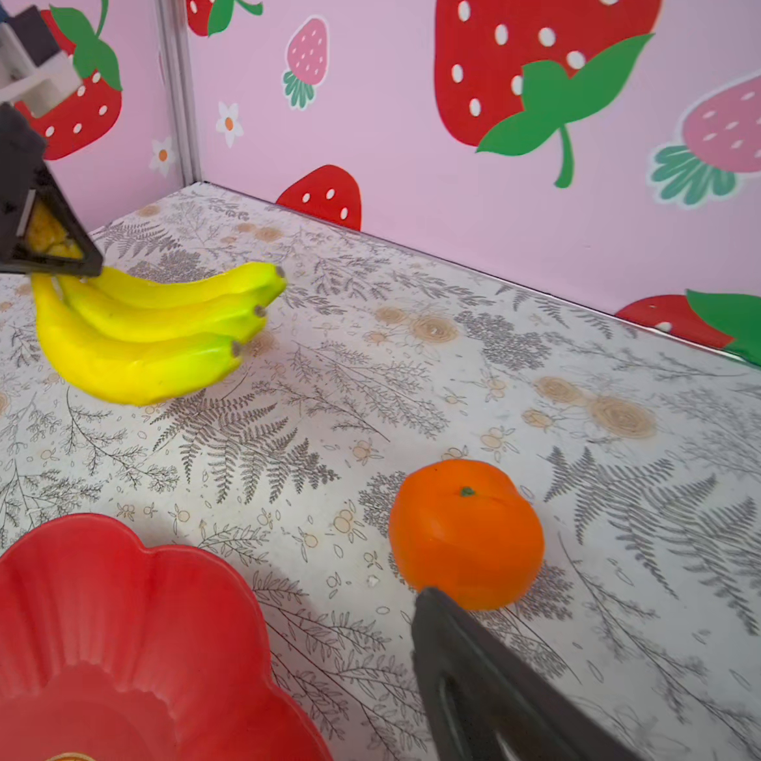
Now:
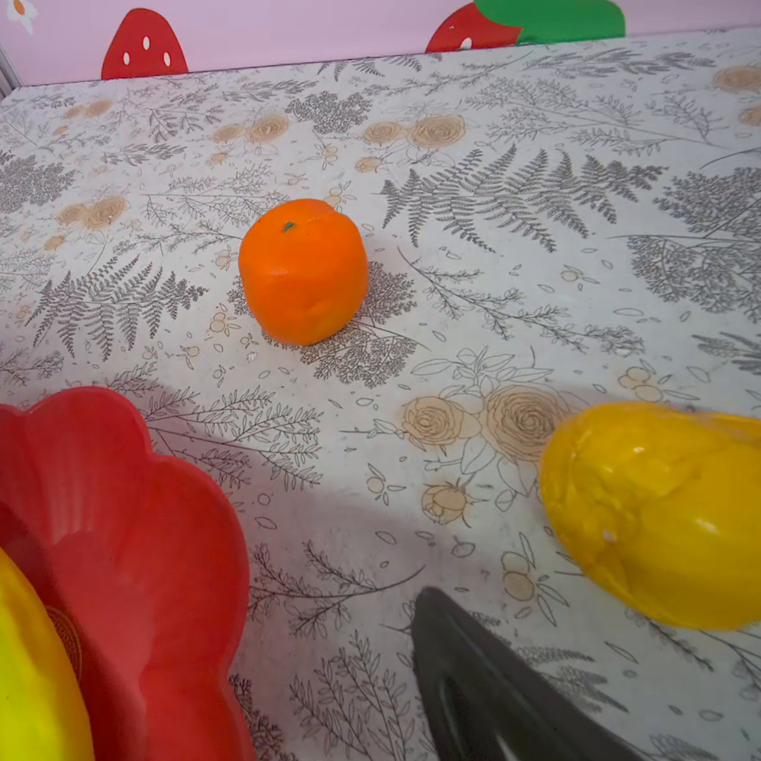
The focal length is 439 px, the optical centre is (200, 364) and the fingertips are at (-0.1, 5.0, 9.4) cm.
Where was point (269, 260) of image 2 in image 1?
[436, 517]
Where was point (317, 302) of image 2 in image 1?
[477, 584]
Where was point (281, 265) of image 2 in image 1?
[450, 531]
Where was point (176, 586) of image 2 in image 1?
out of view
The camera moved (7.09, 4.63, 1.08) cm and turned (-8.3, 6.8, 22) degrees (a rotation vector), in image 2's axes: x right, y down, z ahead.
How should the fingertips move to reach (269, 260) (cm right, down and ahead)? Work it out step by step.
Match in image 1: (436, 517)
Lens distortion: small
Without the rotation = (436, 517) rotated by (8.3, -6.8, -22) degrees = (394, 363)
Parallax in x = 394 - 269 = 125 px
Pixels from centre = 394 - 200 = 194 px
Depth = (focal length * move right - pixels from centre * move ahead) / parallax = (439 * 7.09 - 194 * 1.08) / 125 = (3112.51 - 209.52) / 125 = 2902.99 / 125 = 23.2 cm
Right of the camera: about 3.6 cm
Down from the camera: about -5.1 cm
From the fingertips = (right, down, depth) - fingertips = (3.6, -5.1, 23.2) - (-0.1, 5.0, 9.4) = (3.7, -10.1, 13.8) cm
Between the fingers? no
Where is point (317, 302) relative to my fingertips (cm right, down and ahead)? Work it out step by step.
Match in image 1: (477, 584)
Lens distortion: small
Without the rotation = (477, 584) rotated by (8.3, -6.8, -22) degrees = (443, 404)
Parallax in x = 443 - 317 = 126 px
Pixels from centre = 443 - 200 = 243 px
Depth = (focal length * move right - pixels from centre * move ahead) / parallax = (439 * 7.09 - 243 * 1.08) / 126 = (3112.51 - 262.44) / 126 = 2850.07 / 126 = 22.6 cm
Right of the camera: about 6.0 cm
Down from the camera: about -3.0 cm
From the fingertips = (right, down, depth) - fingertips = (6.0, -3.0, 22.6) - (-0.1, 5.0, 9.4) = (6.1, -8.0, 13.2) cm
Between the fingers? no
